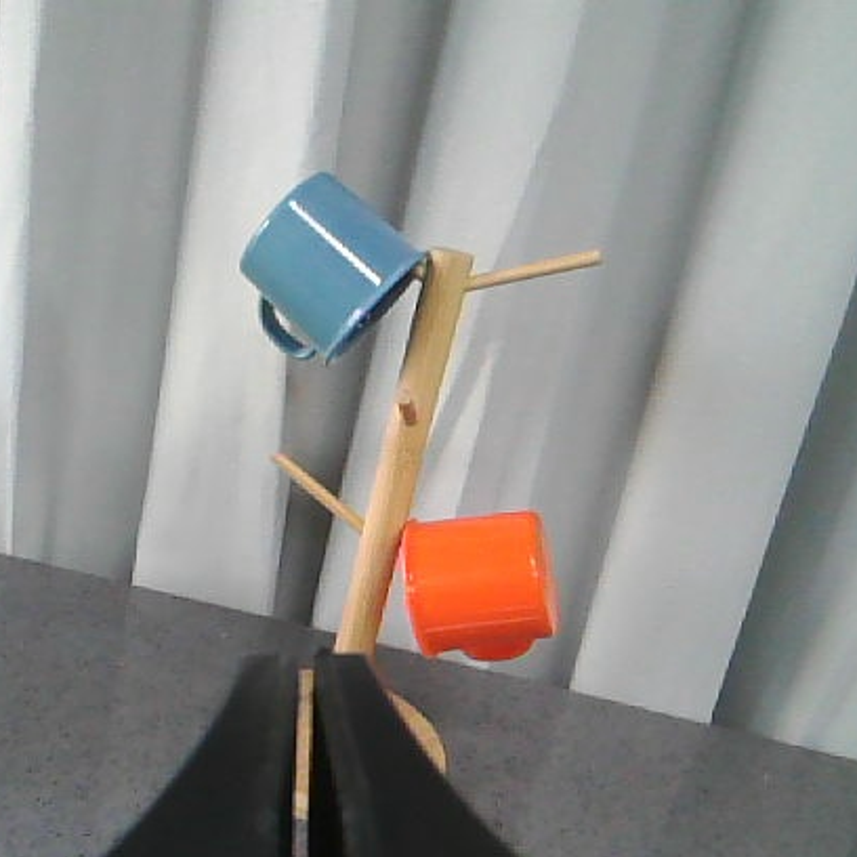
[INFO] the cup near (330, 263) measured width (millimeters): 70
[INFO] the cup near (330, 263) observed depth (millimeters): 473
